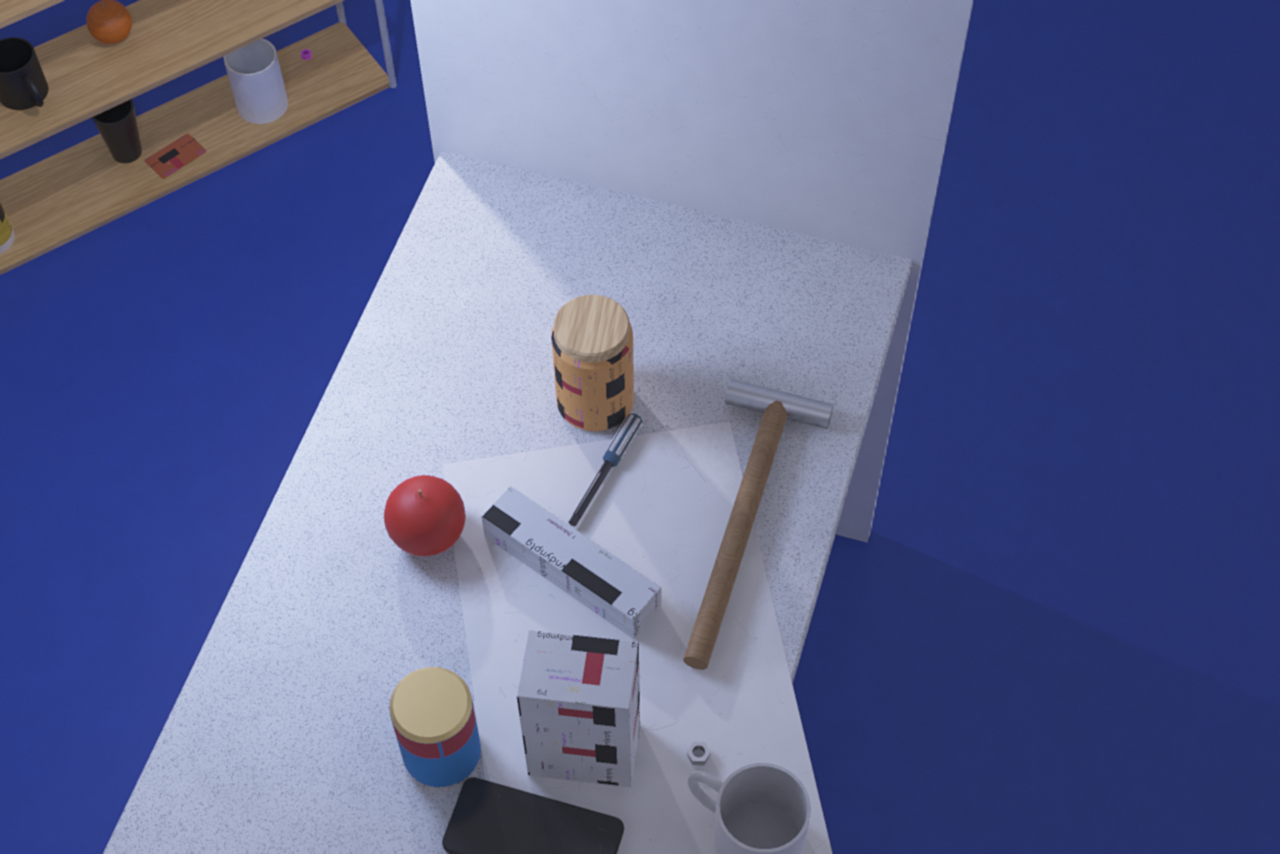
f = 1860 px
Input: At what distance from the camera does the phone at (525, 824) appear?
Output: Looks like 1.70 m.
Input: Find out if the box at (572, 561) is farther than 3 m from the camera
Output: no
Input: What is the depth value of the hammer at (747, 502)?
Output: Roughly 1.87 m from the viewpoint.
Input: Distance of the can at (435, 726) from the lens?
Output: 1.64 m.
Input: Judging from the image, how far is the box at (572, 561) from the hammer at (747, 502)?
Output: Somewhere around 0.19 m.
